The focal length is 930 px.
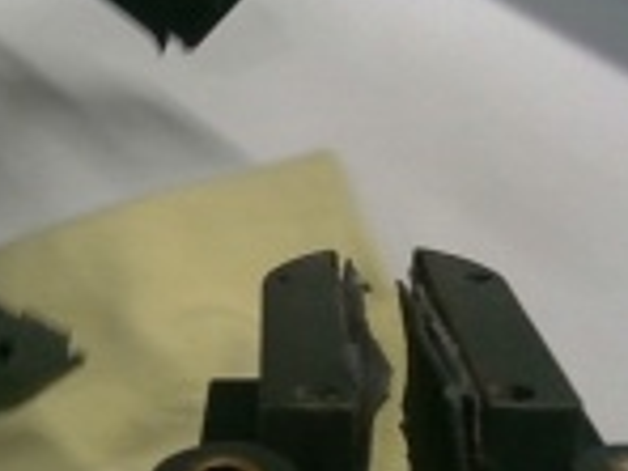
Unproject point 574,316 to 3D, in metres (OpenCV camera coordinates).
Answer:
(0.049, 0.015, 0.175)

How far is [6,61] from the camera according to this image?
9.39 inches

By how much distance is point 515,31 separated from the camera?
22.7 centimetres

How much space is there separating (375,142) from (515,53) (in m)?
0.043

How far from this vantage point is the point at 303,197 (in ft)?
0.646

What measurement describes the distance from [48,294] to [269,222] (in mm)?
47

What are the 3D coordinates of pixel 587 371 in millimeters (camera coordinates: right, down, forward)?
(49, 25, 167)

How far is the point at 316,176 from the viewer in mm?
201

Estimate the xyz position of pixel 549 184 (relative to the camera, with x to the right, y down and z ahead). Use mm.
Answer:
(49, -11, 195)

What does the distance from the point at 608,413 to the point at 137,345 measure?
0.083 meters

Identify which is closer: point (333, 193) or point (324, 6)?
point (333, 193)

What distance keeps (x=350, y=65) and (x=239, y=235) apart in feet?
0.194

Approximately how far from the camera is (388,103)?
0.706 feet

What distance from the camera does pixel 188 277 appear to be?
17.7 cm

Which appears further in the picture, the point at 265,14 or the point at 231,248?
the point at 265,14

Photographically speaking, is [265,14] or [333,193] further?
[265,14]

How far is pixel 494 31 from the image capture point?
8.96 inches

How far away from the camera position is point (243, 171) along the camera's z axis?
205 mm

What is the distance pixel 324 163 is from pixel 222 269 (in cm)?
3.9

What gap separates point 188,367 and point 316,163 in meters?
0.066

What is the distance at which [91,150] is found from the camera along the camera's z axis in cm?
21.5
